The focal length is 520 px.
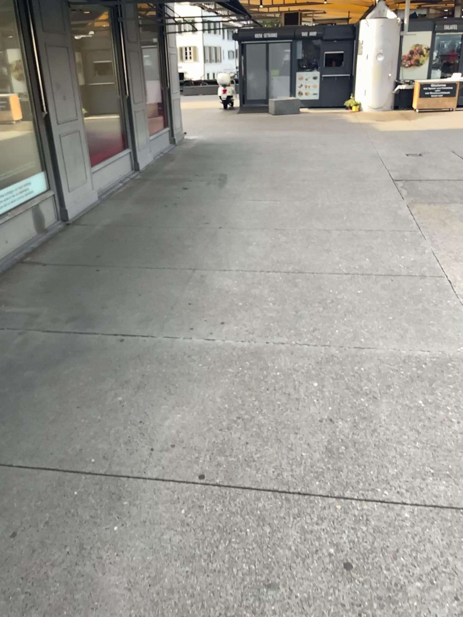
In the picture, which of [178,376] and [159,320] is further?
[159,320]

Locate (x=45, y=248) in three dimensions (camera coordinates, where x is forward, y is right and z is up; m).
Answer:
(4.66, -1.66, 0.48)

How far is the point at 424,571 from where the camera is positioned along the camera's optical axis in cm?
160

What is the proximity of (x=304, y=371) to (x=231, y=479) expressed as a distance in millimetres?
848

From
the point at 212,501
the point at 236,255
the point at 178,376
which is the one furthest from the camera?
the point at 236,255

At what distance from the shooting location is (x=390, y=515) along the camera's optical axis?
180cm

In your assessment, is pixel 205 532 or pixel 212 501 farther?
pixel 212 501

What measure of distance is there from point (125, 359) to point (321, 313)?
4.10 ft

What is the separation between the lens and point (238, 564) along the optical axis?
64.7 inches

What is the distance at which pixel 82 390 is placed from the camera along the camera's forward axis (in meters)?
2.55

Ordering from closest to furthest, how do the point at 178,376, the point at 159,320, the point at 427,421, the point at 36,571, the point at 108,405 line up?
the point at 36,571
the point at 427,421
the point at 108,405
the point at 178,376
the point at 159,320

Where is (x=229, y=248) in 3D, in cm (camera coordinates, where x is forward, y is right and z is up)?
(444, -1, 46)

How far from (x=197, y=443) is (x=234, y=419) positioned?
0.22m

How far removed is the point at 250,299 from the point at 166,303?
57 centimetres

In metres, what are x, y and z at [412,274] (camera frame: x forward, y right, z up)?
(3.82, 1.34, 0.20)

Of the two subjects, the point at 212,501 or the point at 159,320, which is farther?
the point at 159,320

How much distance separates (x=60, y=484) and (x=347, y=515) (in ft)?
3.50

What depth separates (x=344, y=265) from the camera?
13.2 ft

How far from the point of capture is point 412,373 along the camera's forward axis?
2613 mm

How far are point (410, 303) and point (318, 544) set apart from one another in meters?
2.04

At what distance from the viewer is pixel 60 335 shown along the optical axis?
10.1ft

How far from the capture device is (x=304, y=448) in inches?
83.7

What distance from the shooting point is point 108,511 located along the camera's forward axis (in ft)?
6.05
